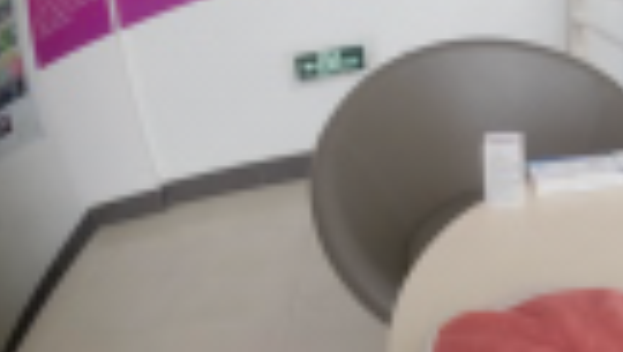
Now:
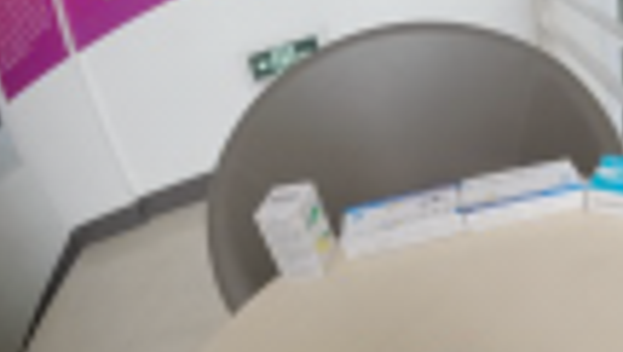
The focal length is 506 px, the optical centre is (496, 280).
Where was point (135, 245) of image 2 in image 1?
[158, 229]
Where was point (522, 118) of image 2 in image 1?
[588, 130]
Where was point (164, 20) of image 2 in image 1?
[216, 10]
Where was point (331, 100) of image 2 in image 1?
[427, 96]
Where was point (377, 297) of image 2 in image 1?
[575, 218]
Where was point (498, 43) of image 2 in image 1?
[572, 66]
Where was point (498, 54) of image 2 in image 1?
[572, 75]
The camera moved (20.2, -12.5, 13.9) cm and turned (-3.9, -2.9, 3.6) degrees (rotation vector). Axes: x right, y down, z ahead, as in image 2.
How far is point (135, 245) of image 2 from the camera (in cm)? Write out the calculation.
Same point in image 1: (158, 229)
Lens distortion: too large to triangulate
Depth by eye ≈ 210.3 cm
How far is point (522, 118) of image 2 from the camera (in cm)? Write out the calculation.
Same point in image 1: (588, 130)
Lens distortion: too large to triangulate
Depth by eye ≈ 100.0 cm
